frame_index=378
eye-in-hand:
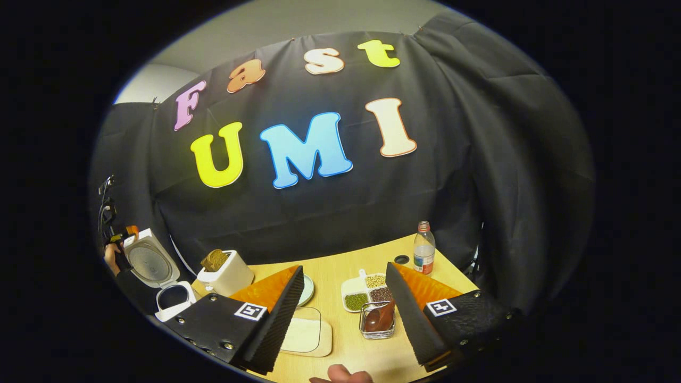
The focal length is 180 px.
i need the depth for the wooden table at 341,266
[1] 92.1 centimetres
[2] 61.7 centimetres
2

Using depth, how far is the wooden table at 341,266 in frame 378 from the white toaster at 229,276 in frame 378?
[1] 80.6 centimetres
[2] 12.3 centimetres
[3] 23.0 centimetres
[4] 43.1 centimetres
4

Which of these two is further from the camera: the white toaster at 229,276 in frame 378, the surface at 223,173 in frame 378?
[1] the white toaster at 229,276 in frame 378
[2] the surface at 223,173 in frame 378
2

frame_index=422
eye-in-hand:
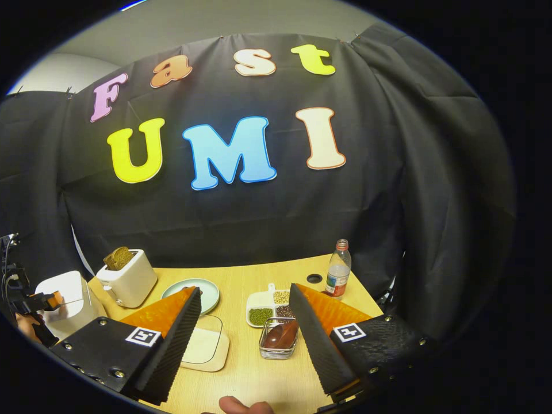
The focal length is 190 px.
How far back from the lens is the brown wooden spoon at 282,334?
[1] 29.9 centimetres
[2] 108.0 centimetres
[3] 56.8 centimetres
1

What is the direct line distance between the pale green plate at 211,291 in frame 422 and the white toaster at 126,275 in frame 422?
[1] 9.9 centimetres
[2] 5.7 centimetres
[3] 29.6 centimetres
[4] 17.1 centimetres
3

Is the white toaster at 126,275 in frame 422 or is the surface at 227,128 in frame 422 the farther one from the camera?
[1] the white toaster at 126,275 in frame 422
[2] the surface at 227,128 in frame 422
2

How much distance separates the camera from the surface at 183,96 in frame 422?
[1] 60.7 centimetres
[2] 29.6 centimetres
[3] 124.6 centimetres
1

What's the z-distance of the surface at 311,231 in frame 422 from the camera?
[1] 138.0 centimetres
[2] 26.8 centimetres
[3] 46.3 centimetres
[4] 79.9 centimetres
4

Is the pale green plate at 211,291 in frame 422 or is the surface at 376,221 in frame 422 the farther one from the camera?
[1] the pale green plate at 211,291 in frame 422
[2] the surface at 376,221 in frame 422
2

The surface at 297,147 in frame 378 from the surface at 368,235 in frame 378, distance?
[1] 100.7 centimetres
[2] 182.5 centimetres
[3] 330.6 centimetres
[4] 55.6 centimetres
4

